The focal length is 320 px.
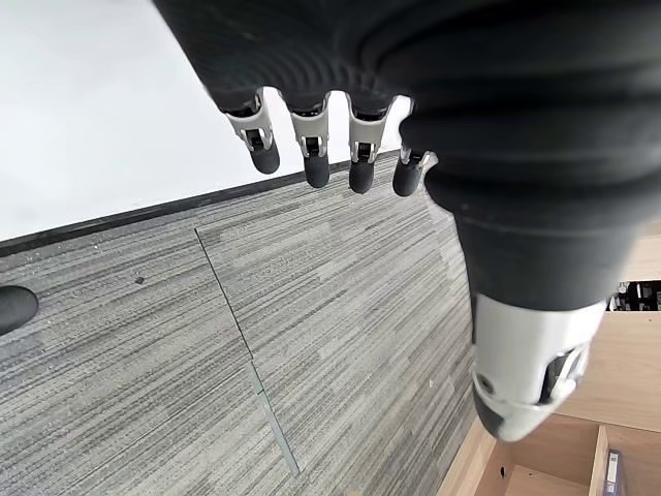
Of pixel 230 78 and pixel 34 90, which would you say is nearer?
pixel 230 78

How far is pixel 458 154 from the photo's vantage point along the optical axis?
0.199 ft

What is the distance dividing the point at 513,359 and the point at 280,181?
2.577 ft

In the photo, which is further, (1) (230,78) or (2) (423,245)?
(2) (423,245)

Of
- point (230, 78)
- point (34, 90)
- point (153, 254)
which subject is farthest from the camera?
point (153, 254)

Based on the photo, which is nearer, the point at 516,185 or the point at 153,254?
the point at 516,185

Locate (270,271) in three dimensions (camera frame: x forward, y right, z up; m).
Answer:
(0.761, -0.162, -0.010)

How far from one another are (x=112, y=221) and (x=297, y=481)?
0.670m

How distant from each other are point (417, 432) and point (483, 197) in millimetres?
1248

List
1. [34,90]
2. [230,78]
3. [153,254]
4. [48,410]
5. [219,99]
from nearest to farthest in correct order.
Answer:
1. [230,78]
2. [219,99]
3. [34,90]
4. [48,410]
5. [153,254]

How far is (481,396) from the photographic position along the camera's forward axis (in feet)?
0.285

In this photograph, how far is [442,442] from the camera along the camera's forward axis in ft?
4.102

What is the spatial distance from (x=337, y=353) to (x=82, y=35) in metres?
0.782

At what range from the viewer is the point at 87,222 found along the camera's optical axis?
0.481 meters

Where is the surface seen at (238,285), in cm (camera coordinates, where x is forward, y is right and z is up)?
(69.8, -21.7, -4.0)

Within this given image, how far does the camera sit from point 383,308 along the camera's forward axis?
1068 mm

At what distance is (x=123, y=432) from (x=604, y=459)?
4.529 ft

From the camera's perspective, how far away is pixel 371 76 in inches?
2.68

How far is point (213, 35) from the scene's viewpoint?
0.067 meters

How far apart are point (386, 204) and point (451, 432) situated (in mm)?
949

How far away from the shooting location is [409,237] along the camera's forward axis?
1251mm

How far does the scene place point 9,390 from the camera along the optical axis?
0.440 meters

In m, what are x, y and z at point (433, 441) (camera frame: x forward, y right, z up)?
(1.199, 0.346, -0.642)
